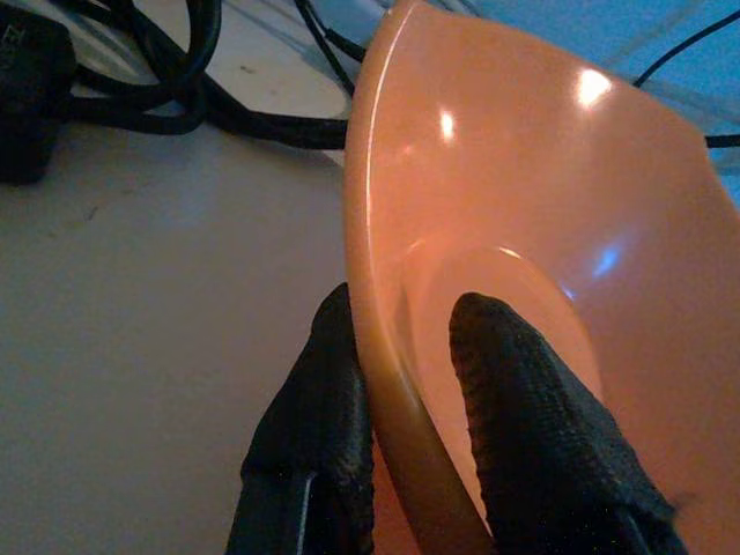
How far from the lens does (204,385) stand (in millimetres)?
140

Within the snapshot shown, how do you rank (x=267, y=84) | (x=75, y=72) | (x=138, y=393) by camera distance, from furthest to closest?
(x=267, y=84) → (x=75, y=72) → (x=138, y=393)

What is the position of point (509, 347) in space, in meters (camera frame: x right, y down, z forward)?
(0.021, 0.010, 0.072)

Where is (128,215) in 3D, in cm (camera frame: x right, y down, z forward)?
(-8.7, -2.4, 16.8)

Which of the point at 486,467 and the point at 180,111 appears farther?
the point at 180,111

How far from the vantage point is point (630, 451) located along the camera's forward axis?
0.061m

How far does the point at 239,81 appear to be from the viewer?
10.18 inches

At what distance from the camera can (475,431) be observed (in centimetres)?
7.2

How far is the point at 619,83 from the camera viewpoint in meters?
0.170

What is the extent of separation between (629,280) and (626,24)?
0.255 metres

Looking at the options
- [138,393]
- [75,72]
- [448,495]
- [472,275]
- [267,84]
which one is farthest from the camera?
[267,84]

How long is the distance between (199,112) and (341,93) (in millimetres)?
119

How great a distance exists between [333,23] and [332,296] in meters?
0.315

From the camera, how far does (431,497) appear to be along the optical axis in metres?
0.066

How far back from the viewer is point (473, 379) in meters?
0.076

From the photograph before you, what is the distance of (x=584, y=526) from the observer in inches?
2.19

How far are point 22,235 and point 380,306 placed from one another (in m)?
0.131

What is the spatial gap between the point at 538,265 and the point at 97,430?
15.1 cm

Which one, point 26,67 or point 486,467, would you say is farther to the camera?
point 26,67

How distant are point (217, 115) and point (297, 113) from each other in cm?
5.3

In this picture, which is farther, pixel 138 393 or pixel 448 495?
pixel 138 393

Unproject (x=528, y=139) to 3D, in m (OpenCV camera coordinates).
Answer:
(0.055, -0.050, 0.163)

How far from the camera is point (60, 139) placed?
17.6cm
